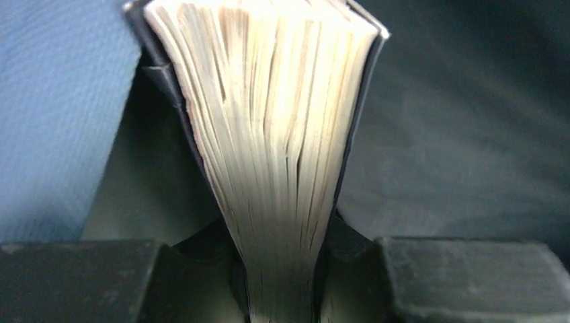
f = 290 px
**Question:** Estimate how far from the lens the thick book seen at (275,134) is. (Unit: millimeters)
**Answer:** 65 millimeters

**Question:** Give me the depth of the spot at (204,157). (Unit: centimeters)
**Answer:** 7.0 centimeters

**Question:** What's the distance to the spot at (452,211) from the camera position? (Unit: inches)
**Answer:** 6.9 inches

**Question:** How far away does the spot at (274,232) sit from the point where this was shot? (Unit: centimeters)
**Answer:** 7.8 centimeters

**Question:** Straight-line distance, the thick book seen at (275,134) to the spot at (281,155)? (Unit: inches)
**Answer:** 0.2 inches

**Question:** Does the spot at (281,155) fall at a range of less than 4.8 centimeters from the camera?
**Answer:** no

